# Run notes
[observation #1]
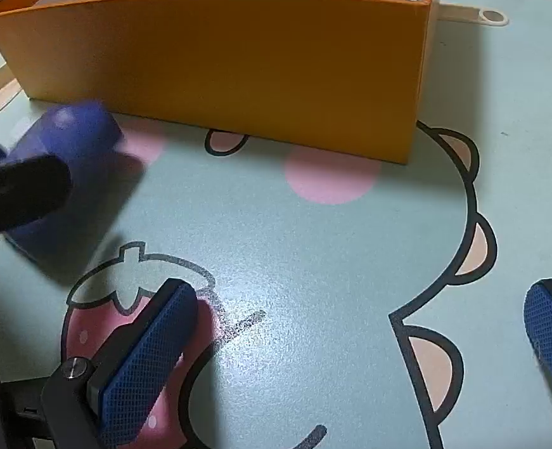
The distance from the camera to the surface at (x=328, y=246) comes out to 12.4 centimeters.
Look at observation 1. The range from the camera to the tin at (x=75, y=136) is 13.0 centimeters.
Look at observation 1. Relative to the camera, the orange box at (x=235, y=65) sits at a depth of 12.3 centimeters.
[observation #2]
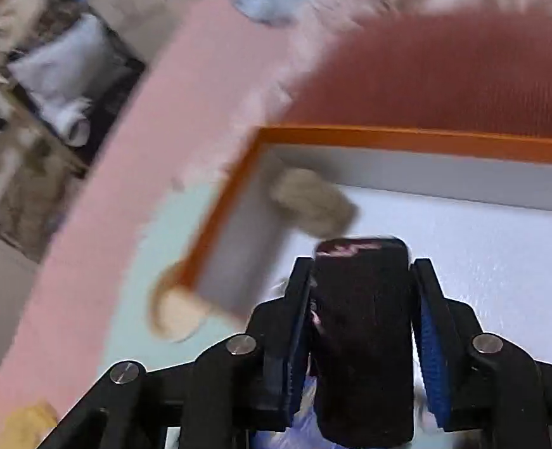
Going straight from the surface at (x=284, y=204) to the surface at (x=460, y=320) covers 19.6 centimeters.
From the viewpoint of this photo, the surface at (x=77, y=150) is 148.2 centimeters away.
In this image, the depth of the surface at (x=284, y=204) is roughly 27.4 centimeters.
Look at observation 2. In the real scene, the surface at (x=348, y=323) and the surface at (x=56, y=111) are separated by 161.9 centimeters, point to point.
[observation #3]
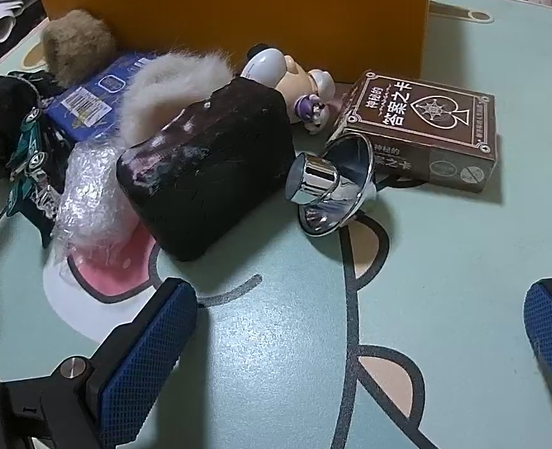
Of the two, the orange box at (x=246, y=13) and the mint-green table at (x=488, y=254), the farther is the orange box.
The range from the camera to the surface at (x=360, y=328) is 10.8 centimeters.
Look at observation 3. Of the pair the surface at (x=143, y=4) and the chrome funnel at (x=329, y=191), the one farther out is the surface at (x=143, y=4).
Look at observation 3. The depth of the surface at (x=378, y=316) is 10.9 centimeters.
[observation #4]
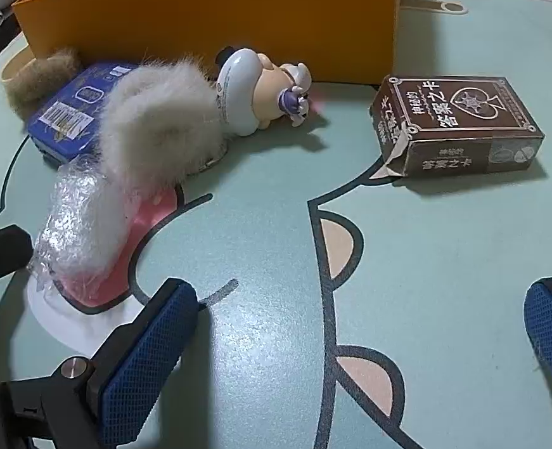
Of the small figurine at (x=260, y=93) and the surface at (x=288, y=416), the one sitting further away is the small figurine at (x=260, y=93).
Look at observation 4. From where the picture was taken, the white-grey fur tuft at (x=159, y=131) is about 13.3 centimeters away.
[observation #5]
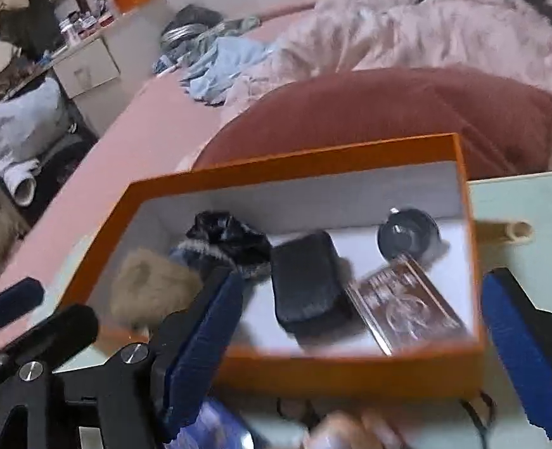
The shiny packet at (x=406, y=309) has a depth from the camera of 17.8 centimeters.
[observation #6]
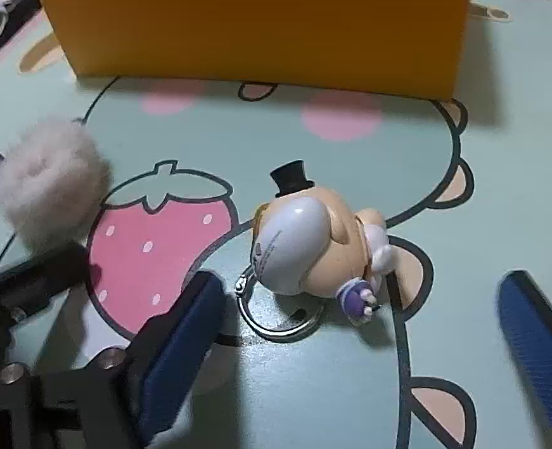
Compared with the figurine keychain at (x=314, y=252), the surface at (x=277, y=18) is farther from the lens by 4.9 centimeters.
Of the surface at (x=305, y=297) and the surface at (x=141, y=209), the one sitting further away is the surface at (x=141, y=209).
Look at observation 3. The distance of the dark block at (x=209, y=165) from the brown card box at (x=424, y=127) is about 7.3 centimeters.
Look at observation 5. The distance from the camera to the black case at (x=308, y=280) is 20.7 centimeters.
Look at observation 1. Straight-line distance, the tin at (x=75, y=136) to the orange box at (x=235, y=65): 6.6 centimeters.
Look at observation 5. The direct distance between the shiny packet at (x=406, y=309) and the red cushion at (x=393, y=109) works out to 17.0 centimeters.
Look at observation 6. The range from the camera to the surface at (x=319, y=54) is 15.5 centimeters.
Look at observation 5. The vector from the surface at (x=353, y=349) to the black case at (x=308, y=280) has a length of 4.4 centimeters.
